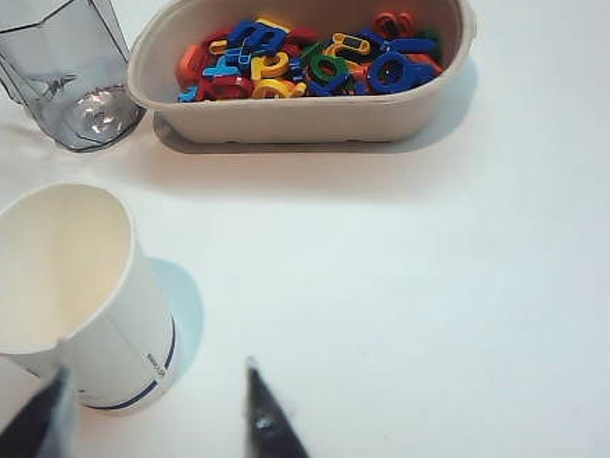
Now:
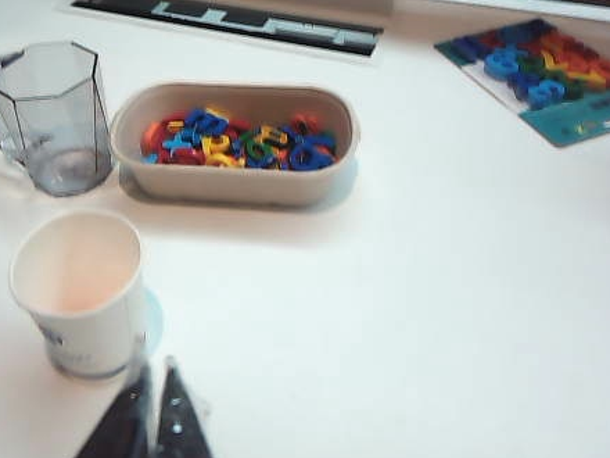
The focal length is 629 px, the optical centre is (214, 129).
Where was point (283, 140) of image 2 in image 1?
[363, 50]
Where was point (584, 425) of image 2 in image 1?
out of view
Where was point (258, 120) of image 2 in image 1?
[329, 24]
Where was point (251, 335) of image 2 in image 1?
[323, 336]
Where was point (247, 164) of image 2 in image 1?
[309, 90]
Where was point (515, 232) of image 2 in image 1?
out of view
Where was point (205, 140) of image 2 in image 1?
[256, 62]
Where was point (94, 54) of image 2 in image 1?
out of view
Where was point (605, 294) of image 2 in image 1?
out of view
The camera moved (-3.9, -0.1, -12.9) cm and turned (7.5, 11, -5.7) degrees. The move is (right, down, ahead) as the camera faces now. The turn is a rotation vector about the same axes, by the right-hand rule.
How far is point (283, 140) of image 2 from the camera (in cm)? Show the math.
Same point in image 1: (363, 50)
Lens distortion: small
With the camera's turn undone = (363, 50) rotated by (-7.5, -11, 5.7) degrees = (242, 143)
Disparity in x = 242 - 283 = -41 px
Pixels from centre = 242 - 214 = 28 px
Depth = (focal length · move right - pixels from centre · move ahead) / disparity = (629 · (-3.9) - 28 · (-12.9)) / (-41) = (-2453.1 - (-361.2)) / (-41) = -2091.9 / (-41) = 51.0 cm
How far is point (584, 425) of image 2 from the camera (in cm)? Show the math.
Same point in image 1: out of view, so can't triangulate
Estimated depth ≈ 33.5 cm
